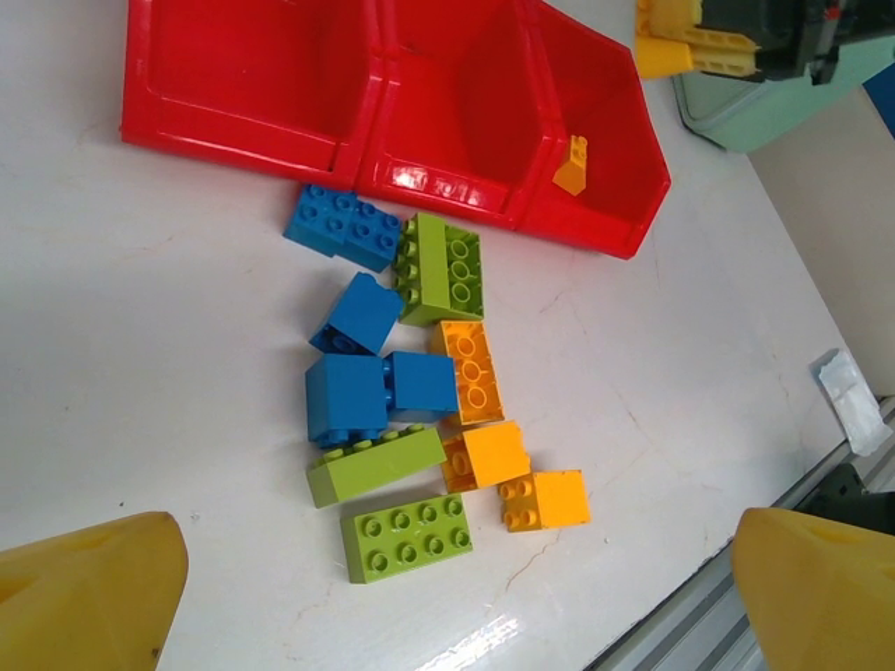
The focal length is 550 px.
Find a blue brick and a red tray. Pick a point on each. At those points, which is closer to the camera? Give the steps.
Blue brick: at (358, 325), depth ≈ 28.9 cm
Red tray: at (259, 84), depth ≈ 34.6 cm
Comparison: 28.9 < 34.6
Answer: blue brick
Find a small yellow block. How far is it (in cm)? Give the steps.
Pixel: (539, 499)
Edges: (504, 505), (586, 495)
Span in the image = √((586 - 504)² + (505 - 495)²) = 83 px
Real span ≈ 4.9 cm
Distance = focal length × real span / span in the image = 550 × 4.9 / 83 = 32.5 cm
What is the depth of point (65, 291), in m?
0.252
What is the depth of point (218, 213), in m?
0.304
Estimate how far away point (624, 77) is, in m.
0.461
